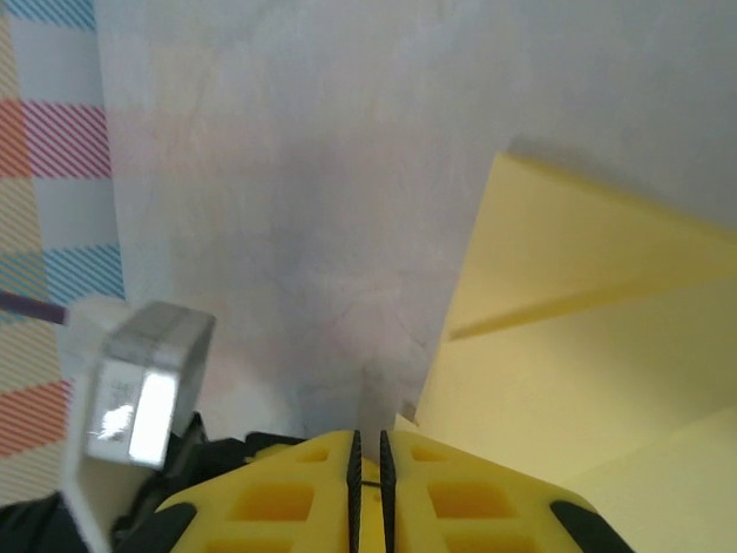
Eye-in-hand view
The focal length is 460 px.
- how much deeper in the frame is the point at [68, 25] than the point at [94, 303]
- 14.8 inches
